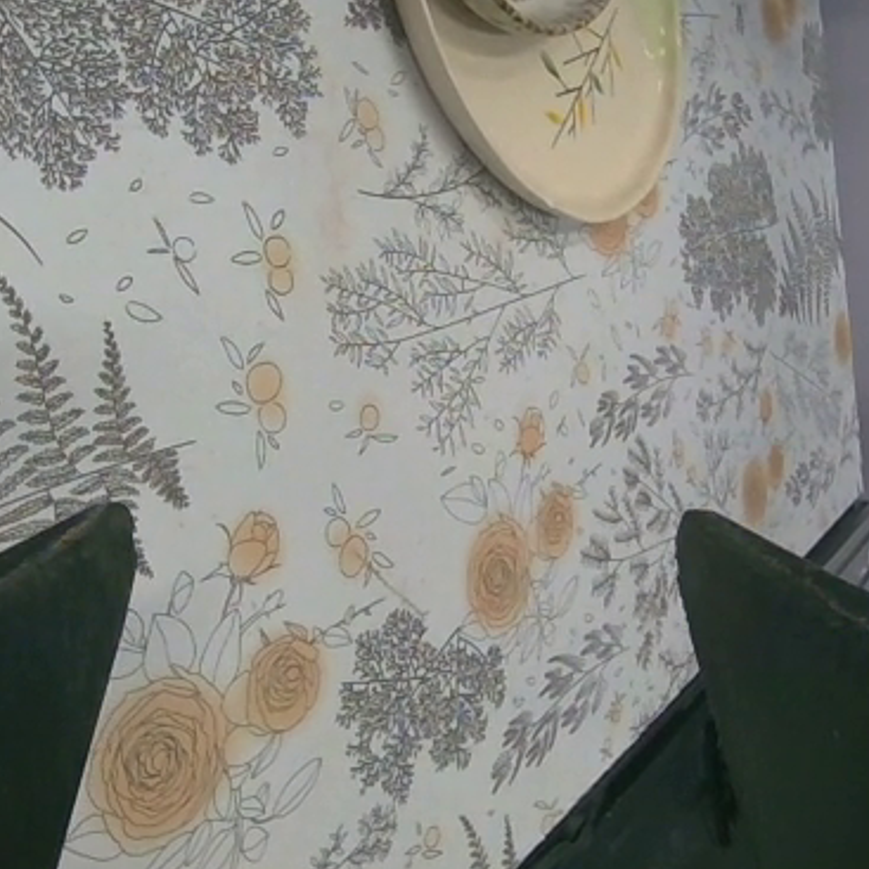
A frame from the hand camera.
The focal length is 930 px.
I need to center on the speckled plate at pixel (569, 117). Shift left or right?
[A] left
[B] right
B
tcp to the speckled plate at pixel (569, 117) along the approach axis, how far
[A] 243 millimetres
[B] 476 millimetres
A
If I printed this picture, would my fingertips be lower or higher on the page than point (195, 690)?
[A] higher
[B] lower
A
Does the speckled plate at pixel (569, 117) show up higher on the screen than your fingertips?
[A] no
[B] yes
B
